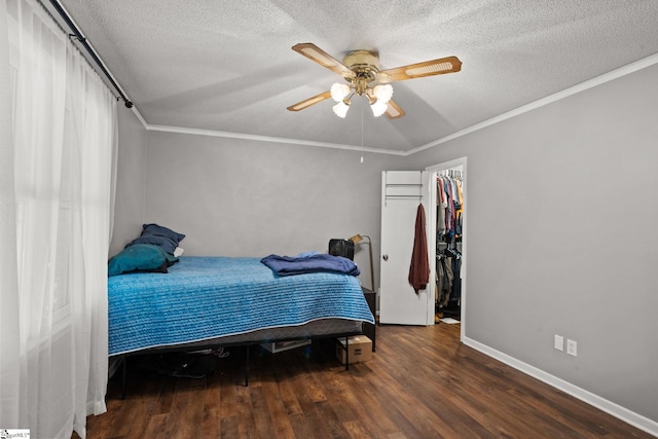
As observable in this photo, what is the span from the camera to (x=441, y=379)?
2781 millimetres

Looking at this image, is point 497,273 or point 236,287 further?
point 497,273

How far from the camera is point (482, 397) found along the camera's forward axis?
2.50 m

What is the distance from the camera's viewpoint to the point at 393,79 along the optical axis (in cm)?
216

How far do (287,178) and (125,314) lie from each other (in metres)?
2.69

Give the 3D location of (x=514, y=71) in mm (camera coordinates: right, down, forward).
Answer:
(1386, -1106, 2455)

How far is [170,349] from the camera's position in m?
2.41

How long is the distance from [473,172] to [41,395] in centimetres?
392

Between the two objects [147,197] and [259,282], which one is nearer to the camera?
[259,282]

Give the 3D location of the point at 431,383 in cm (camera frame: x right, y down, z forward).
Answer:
(84, 135, 270)

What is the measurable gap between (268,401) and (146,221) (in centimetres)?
274

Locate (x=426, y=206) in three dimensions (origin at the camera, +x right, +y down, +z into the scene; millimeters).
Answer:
(1309, -180, 4430)

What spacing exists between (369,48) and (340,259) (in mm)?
1811

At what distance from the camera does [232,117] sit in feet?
12.1

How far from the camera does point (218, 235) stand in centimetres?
425

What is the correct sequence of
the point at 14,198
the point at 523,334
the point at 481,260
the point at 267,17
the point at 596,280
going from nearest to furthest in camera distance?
the point at 14,198, the point at 267,17, the point at 596,280, the point at 523,334, the point at 481,260

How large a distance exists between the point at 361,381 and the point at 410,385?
400mm

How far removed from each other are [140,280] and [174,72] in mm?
1630

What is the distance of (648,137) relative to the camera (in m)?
2.23

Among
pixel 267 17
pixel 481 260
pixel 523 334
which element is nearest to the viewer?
pixel 267 17

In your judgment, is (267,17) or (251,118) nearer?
(267,17)

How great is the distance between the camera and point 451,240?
16.0ft

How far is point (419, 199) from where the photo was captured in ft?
14.6
